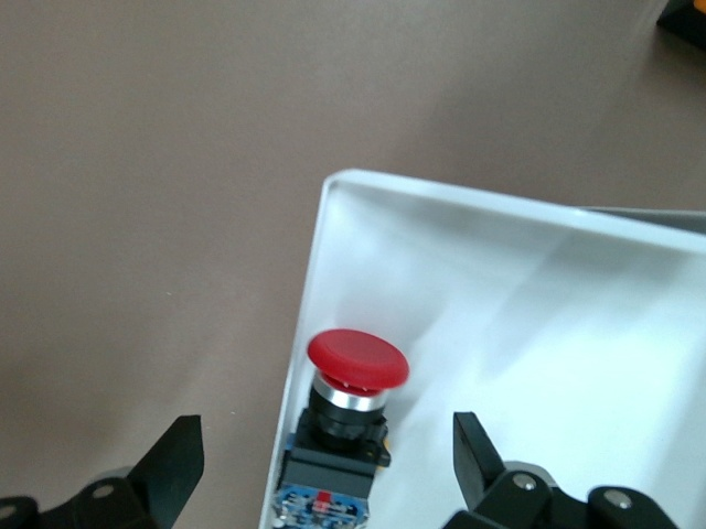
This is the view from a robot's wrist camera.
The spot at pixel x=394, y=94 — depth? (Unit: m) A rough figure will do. 0.30 m
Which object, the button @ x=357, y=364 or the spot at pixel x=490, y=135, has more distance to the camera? the spot at pixel x=490, y=135
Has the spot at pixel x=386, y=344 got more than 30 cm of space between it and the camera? no
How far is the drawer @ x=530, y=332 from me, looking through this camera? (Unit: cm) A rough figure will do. 17 cm
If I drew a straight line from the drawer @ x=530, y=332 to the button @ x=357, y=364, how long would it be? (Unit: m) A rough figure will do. 0.07 m
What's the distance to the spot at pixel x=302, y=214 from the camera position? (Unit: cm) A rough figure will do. 31 cm
